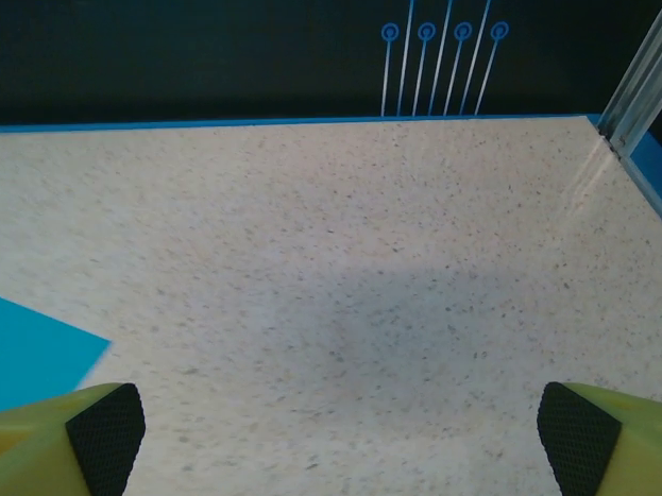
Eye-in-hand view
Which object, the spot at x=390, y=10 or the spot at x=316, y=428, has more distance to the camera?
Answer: the spot at x=390, y=10
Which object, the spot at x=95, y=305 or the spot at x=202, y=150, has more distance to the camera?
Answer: the spot at x=202, y=150
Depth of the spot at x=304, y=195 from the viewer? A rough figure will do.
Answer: 15 inches
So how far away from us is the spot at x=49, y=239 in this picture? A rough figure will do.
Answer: 14 inches
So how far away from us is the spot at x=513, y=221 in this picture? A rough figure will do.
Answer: 14 inches
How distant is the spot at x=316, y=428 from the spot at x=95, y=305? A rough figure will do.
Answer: 8 inches
